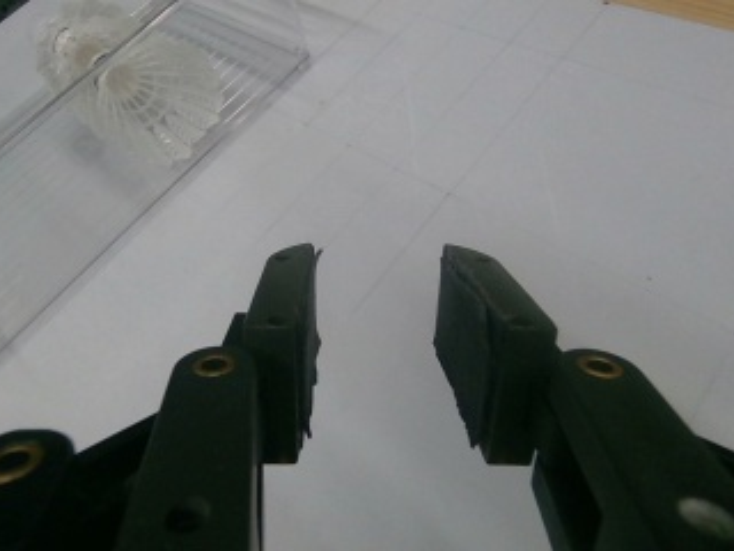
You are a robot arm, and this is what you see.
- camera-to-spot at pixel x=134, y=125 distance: 272 mm.
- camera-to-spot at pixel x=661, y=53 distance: 255 mm.
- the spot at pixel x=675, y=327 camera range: 189 mm.
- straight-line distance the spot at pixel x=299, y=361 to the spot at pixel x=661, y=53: 267 mm.
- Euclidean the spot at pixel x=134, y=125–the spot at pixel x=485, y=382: 263 mm.
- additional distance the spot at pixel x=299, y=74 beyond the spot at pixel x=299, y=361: 212 mm.
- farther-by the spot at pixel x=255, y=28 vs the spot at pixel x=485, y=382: 237 mm.
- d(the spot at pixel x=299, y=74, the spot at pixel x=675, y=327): 229 mm.
